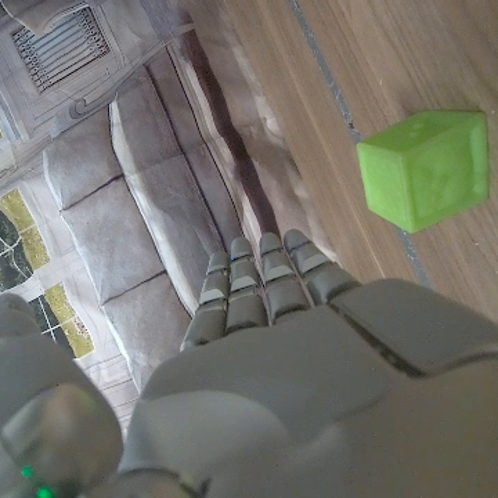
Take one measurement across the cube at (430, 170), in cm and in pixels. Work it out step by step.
Actual size ~ 7.0 cm
Edges: (407, 118), (451, 215)
Apparent size = sqrt((451 - 407)**2 + (215 - 118)**2) = 107 px
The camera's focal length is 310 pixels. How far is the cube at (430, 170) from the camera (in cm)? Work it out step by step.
Depth = focal length * actual size / apparent size = 310 * 7.0 / 107 = 20.3 cm
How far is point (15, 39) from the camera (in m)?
0.70
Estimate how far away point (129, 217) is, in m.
0.59
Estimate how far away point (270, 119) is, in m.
0.62
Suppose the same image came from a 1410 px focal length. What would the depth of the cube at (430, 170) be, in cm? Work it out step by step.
Depth = focal length * actual size / apparent size = 1410 * 7.0 / 107 = 92.2 cm
